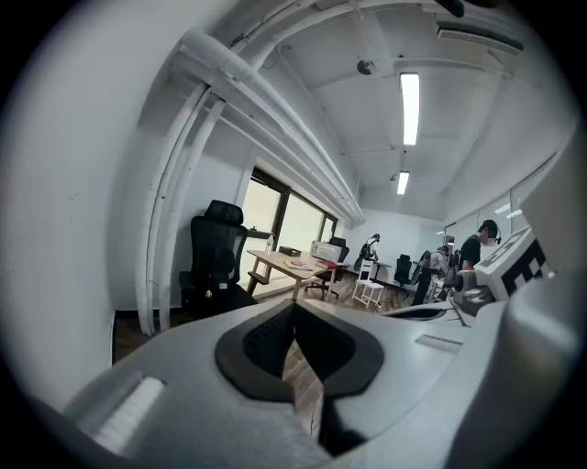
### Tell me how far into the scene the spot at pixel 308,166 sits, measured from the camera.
178 centimetres.

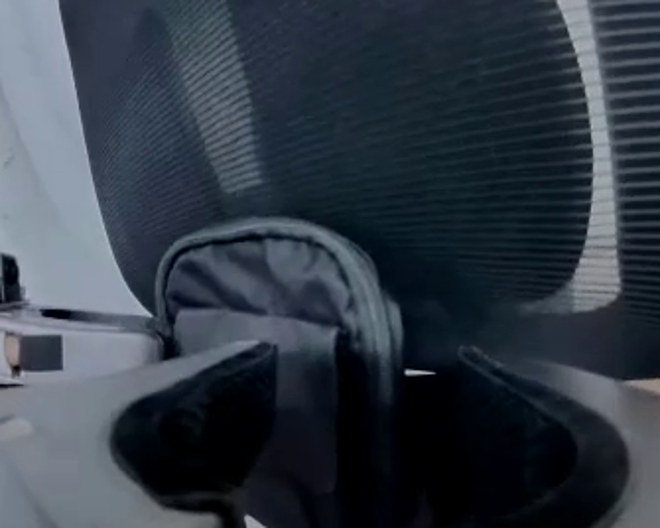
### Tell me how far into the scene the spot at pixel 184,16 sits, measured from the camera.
13 centimetres.

